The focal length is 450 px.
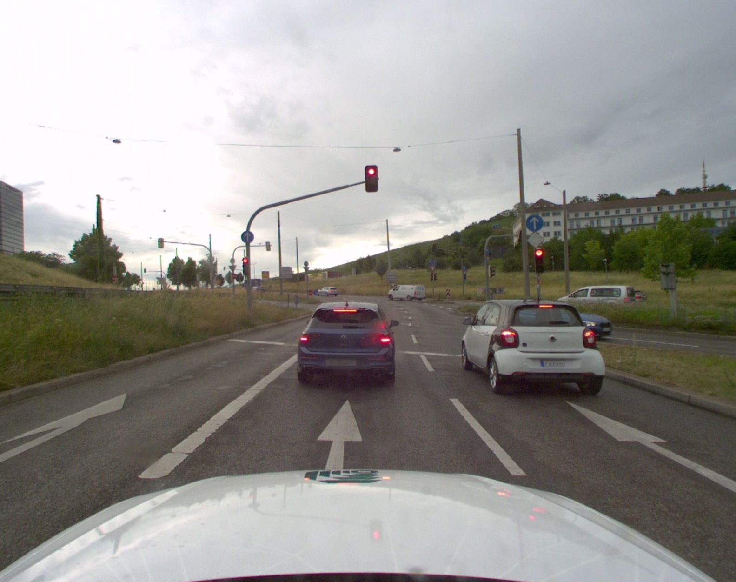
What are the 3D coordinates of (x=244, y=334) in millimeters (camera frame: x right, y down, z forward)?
(-4818, 1646, 16988)

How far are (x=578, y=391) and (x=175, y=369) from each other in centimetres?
768

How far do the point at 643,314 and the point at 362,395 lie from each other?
1896 centimetres

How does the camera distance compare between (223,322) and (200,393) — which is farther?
(223,322)

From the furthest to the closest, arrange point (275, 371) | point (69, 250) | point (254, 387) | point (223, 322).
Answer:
point (69, 250) → point (223, 322) → point (275, 371) → point (254, 387)

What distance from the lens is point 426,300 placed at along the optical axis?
4907 centimetres

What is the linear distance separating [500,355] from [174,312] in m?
9.84

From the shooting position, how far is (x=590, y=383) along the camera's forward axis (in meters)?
7.28

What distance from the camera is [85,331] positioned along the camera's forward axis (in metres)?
9.43

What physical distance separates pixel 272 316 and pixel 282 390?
1572cm

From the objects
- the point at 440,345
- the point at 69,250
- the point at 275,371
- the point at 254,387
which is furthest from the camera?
the point at 69,250

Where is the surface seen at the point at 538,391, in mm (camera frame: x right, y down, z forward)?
(2683, 1586, 7401)

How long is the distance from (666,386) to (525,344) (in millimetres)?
2288

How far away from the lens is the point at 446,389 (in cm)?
761

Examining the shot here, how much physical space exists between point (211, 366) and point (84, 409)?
12.6 feet

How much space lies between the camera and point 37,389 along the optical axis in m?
6.73

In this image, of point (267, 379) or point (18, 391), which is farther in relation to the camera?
point (267, 379)

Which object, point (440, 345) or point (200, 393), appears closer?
point (200, 393)

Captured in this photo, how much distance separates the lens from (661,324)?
67.6 feet

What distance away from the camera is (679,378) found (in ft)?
25.9

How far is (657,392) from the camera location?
295 inches

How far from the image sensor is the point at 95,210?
46837 mm

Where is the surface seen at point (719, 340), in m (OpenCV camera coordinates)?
(12.88, 1.81, 17.71)
